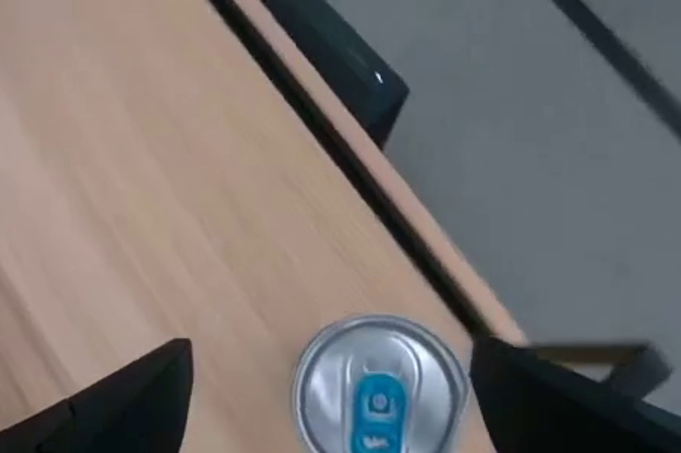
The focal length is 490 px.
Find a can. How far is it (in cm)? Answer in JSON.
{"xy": [381, 388], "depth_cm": 14.8}
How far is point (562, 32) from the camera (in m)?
1.26
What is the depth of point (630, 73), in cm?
124.1
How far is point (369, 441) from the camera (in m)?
0.15
